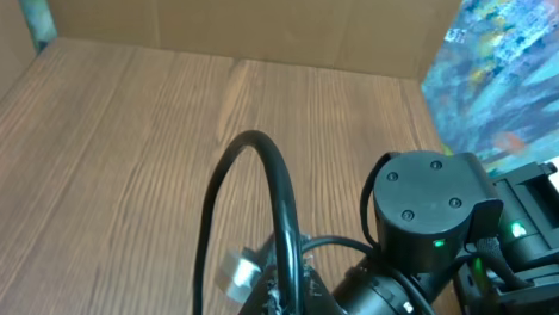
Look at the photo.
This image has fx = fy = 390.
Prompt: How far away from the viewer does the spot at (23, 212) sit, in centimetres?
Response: 55.3 centimetres.

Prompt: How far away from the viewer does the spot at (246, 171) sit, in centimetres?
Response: 64.7 centimetres.

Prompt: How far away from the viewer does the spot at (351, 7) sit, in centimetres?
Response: 75.7 centimetres.

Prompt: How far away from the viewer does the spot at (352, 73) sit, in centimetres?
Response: 87.1 centimetres.

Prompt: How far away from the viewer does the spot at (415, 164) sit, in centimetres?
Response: 23.2 centimetres.

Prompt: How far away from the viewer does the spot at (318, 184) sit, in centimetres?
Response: 64.6 centimetres.

